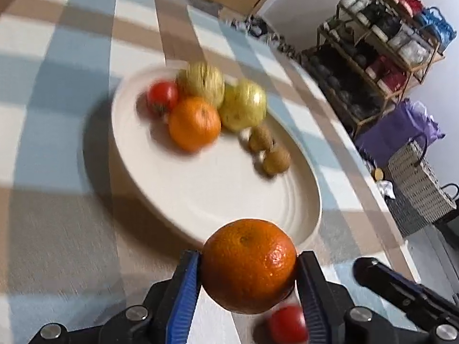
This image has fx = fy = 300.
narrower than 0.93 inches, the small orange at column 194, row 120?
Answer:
No
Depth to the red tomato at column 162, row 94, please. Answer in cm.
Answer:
21.8
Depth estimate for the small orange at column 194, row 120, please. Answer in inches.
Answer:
8.2
